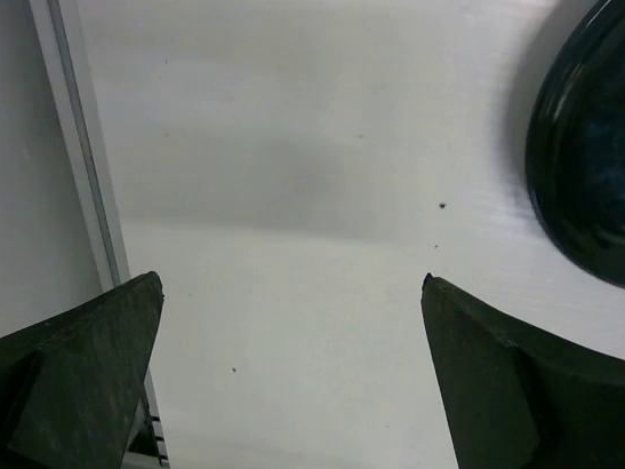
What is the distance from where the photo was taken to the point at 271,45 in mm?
183

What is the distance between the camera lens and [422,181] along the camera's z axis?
20.4cm

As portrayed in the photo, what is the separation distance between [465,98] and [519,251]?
0.264 ft

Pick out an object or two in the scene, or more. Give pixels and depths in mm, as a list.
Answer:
- raised rail [79,148]: 237 mm

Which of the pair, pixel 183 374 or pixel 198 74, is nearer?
pixel 198 74

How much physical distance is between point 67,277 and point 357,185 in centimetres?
23.6

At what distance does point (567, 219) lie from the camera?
189mm

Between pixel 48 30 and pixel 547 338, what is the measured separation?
229mm

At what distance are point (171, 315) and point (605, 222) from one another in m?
0.237

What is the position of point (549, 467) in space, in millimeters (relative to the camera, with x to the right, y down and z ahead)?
(38, 38, 72)

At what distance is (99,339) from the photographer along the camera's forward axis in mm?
106

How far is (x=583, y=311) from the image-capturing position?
22.7 cm

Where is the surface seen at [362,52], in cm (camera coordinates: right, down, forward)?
(2.0, -7.3, 17.8)

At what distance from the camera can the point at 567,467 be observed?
68mm

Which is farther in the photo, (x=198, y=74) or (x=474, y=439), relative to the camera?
(x=198, y=74)

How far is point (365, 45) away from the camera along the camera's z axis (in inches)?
6.96

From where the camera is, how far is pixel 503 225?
20.9 cm

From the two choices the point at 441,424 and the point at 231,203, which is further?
the point at 441,424
